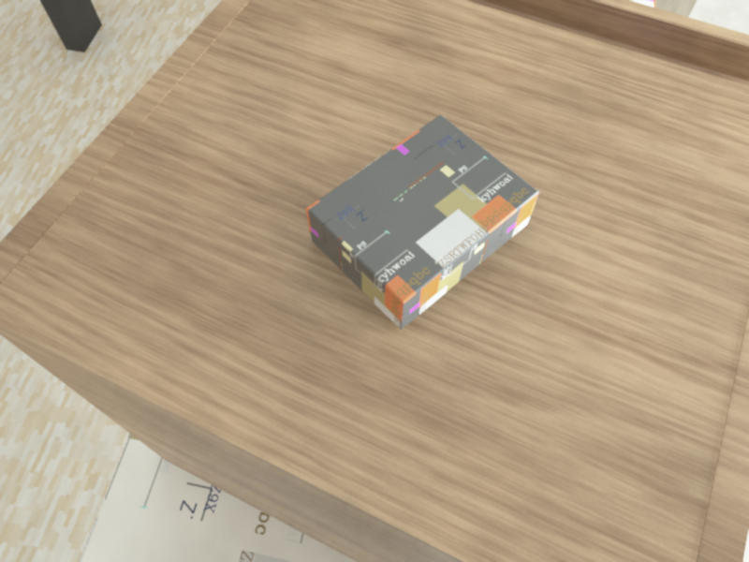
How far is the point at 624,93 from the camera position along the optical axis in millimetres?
372

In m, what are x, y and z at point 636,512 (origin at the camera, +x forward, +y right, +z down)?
(0.256, 0.109, 0.097)

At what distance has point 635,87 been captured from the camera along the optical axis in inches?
14.74

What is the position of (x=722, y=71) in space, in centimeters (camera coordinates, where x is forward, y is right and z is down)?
(44.3, 25.1, -15.1)

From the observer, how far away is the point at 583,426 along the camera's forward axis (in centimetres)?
27.4

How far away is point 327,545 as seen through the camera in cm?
55.2

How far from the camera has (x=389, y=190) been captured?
11.80 inches

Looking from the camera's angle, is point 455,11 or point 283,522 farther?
point 283,522

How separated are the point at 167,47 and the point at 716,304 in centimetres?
176.0

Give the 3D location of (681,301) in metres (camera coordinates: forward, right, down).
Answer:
(0.304, 0.152, 0.010)

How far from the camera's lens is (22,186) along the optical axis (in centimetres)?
150.3

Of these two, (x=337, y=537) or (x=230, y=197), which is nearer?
(x=230, y=197)

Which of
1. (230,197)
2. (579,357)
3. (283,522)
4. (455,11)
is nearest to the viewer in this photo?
(579,357)

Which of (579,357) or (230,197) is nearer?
(579,357)

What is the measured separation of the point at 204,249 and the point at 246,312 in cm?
4.4

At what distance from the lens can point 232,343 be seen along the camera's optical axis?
0.29 metres

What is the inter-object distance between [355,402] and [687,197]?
0.21m

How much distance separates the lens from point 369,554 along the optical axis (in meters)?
0.43

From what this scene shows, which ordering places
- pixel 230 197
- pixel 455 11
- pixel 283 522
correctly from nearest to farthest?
pixel 230 197 < pixel 455 11 < pixel 283 522

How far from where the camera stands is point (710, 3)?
1.39 metres

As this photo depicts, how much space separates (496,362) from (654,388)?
73 mm

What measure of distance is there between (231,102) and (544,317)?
8.67 inches

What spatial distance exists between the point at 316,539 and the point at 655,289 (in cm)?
38.6
